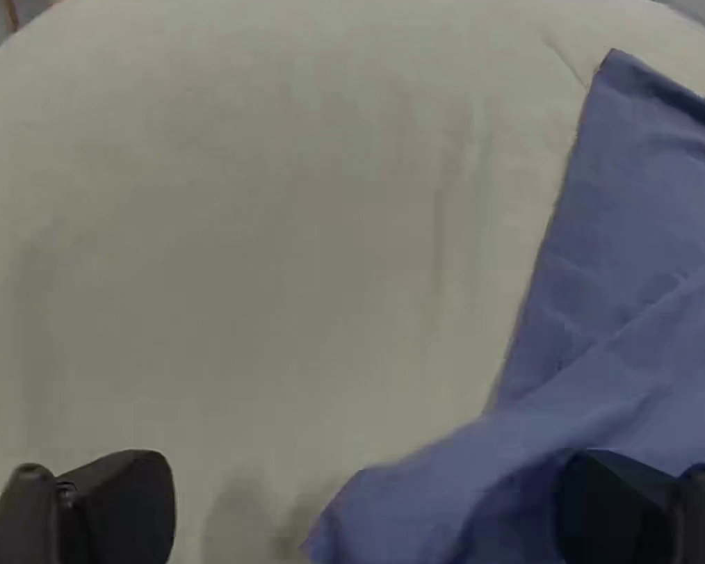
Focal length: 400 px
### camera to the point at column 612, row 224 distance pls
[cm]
about 17.4 cm

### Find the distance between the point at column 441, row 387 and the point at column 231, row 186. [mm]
about 134 mm

